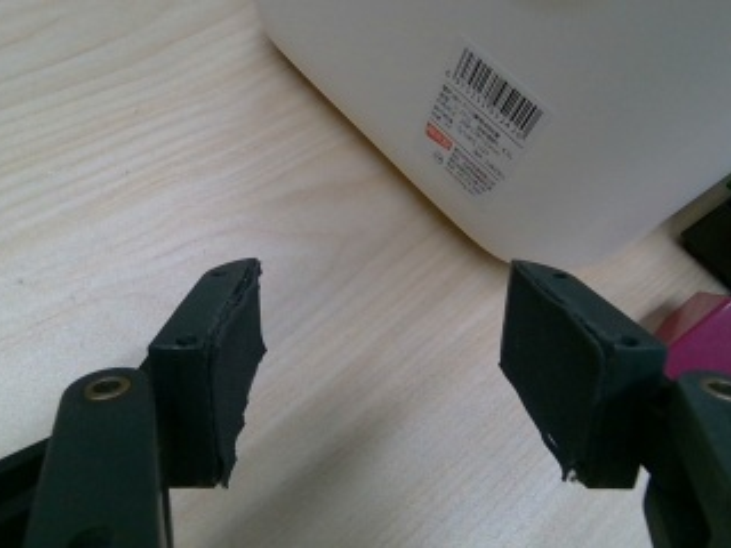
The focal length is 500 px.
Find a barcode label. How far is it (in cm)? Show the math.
Pixel: (494, 92)
Endpoints: (457, 61), (534, 126)
Apparent span = sqrt((534 - 457)^2 + (126 - 61)^2) = 101 px
Actual span: about 2.5 cm
Distance = focal length * actual span / apparent span = 500 * 2.5 / 101 = 12.4 cm
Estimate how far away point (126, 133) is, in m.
0.170
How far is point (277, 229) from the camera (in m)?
0.161
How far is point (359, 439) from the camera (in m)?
0.133
